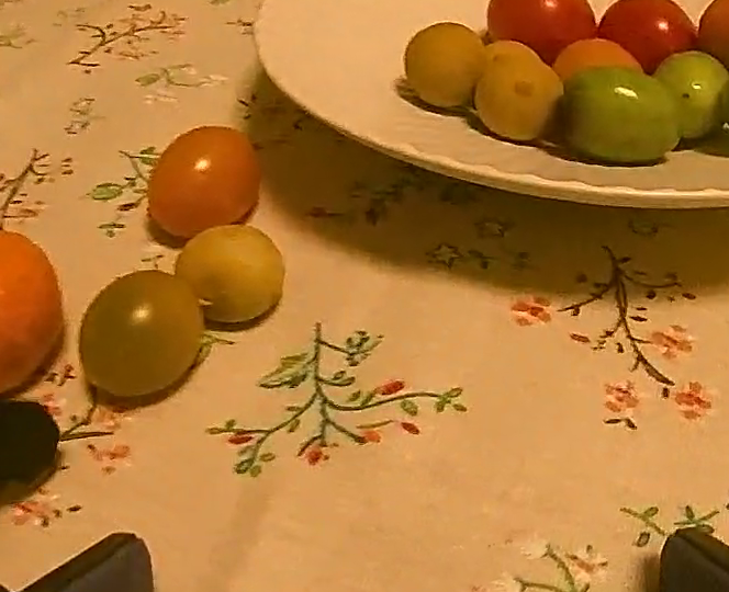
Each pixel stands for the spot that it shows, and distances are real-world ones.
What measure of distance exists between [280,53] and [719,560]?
182 millimetres

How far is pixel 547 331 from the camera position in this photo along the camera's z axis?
7.60 inches

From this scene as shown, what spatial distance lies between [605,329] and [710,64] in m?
0.094

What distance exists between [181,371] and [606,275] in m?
0.110

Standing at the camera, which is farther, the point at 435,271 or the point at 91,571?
the point at 435,271

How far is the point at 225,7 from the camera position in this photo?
1.138ft

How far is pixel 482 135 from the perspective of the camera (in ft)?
0.757

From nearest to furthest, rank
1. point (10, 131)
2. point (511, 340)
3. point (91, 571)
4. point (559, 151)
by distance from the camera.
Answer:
1. point (91, 571)
2. point (511, 340)
3. point (559, 151)
4. point (10, 131)

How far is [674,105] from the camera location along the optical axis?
0.683ft

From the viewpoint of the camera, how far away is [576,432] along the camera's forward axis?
0.172m

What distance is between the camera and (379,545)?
156 mm

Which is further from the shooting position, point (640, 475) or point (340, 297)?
point (340, 297)

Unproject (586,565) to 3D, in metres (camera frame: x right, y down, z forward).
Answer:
(0.043, 0.052, 0.148)

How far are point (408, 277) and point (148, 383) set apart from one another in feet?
0.233

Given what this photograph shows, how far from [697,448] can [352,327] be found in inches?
3.42

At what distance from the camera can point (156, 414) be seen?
187mm

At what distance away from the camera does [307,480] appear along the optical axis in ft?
0.552

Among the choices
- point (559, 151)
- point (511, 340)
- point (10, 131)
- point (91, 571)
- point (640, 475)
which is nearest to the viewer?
point (91, 571)

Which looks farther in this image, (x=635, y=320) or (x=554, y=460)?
(x=635, y=320)

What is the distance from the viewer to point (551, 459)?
167 mm

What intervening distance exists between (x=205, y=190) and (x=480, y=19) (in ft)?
0.444

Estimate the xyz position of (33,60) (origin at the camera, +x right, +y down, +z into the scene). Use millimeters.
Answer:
(-145, -104, 327)

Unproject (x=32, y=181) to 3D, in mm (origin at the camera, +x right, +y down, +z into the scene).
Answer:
(-113, -40, 262)
